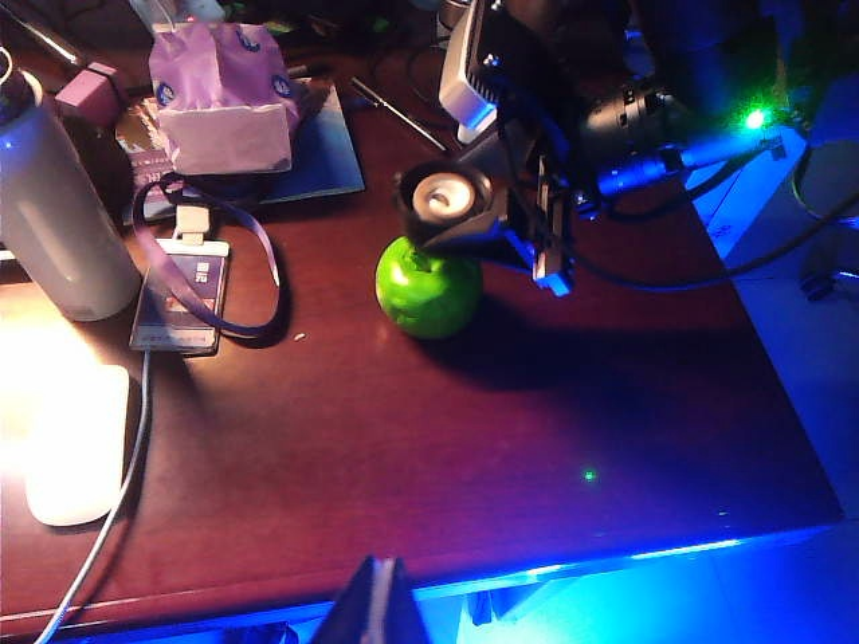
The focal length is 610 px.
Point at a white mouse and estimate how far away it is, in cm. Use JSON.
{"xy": [75, 442], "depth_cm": 40.7}
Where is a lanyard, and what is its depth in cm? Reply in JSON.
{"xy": [181, 290], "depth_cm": 48.2}
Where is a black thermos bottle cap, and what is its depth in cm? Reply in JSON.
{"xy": [442, 199], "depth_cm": 40.2}
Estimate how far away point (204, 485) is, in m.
0.41
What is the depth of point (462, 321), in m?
0.46
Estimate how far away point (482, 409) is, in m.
0.46
